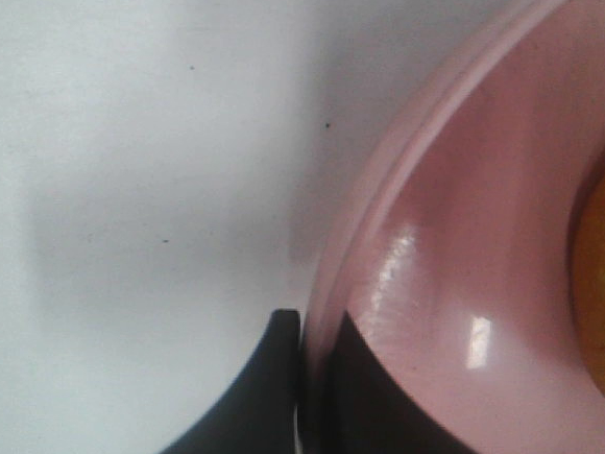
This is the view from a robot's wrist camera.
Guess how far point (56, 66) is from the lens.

approximately 11.9 centimeters

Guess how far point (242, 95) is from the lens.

approximately 12.9 centimeters

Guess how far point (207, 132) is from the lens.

approximately 13.0 centimeters

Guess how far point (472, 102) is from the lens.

approximately 11.4 centimeters

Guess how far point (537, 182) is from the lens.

approximately 12.5 centimeters

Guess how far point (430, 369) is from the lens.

approximately 13.0 centimeters

